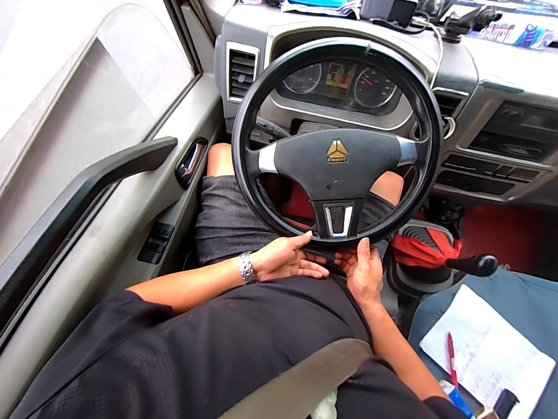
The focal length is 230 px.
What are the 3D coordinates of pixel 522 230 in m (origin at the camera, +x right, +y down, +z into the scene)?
(1.180, 0.103, 1.137)

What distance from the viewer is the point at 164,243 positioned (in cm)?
53.8

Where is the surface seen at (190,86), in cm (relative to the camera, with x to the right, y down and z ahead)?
(-26.8, -37.1, 70.8)

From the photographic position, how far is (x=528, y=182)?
2.062 feet

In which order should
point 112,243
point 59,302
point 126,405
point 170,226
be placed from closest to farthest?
point 126,405
point 59,302
point 112,243
point 170,226

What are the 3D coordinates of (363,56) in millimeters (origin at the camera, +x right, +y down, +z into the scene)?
(160, -290, 446)

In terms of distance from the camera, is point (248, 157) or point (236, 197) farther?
point (236, 197)

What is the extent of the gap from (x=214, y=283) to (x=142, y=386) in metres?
0.200

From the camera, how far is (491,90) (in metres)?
0.496

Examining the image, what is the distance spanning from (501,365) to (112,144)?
1078mm

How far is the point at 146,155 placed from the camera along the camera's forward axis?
18.09 inches

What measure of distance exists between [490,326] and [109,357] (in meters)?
0.845

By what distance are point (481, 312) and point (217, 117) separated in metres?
0.909

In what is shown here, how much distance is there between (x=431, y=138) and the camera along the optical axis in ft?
1.494

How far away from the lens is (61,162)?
1.189 feet

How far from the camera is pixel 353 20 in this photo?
56.8 centimetres

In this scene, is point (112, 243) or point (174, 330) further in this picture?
point (112, 243)

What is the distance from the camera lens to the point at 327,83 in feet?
2.132

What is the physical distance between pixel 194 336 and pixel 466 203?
130.5 cm

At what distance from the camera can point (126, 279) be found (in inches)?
18.80

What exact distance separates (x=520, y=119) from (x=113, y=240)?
0.874 meters

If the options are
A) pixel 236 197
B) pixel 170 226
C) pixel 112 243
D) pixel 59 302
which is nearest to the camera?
pixel 59 302

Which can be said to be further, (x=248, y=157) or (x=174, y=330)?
(x=248, y=157)
